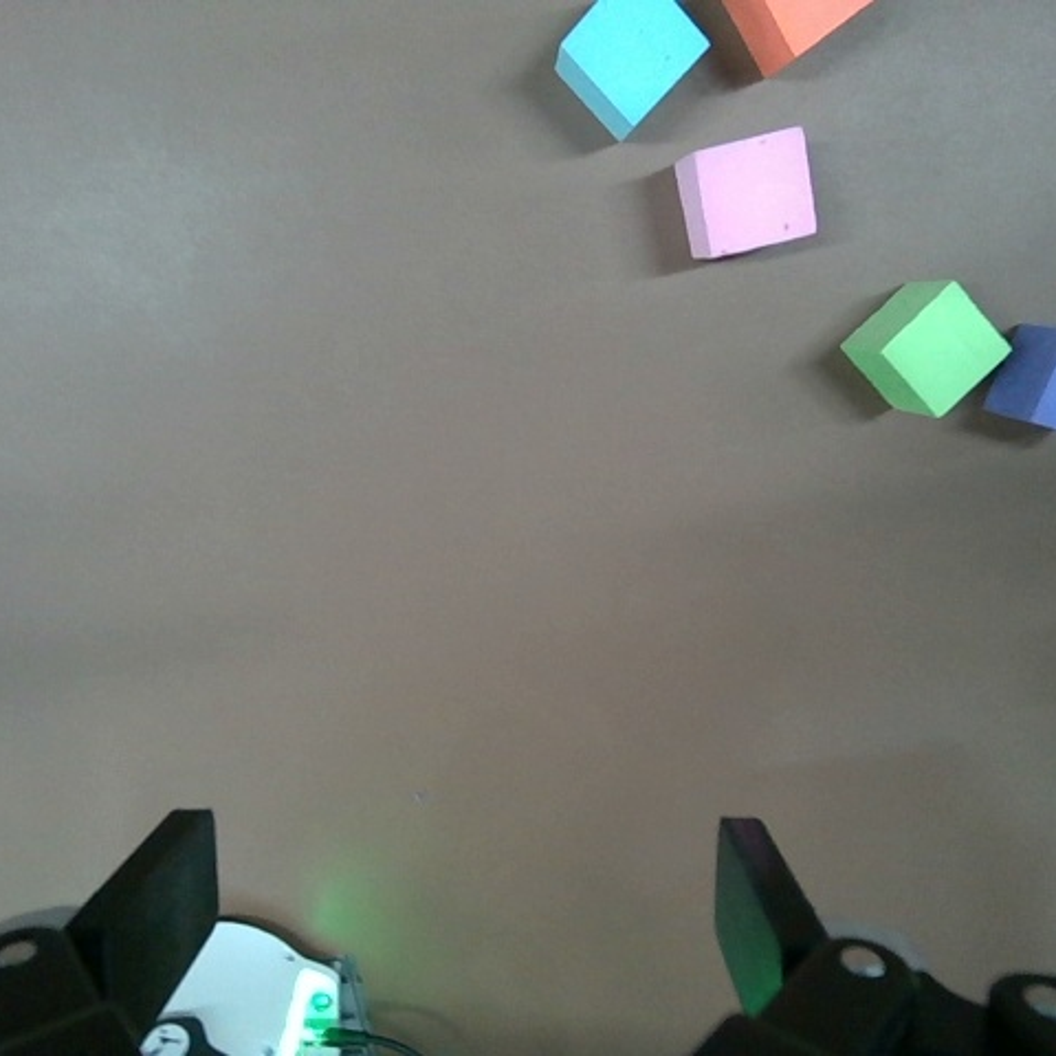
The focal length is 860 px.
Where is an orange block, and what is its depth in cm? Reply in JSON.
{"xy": [786, 38], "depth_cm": 47.0}
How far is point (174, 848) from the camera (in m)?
0.133
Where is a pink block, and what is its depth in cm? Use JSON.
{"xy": [746, 188], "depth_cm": 49.2}
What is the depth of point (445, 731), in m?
0.653
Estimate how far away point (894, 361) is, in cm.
52.1
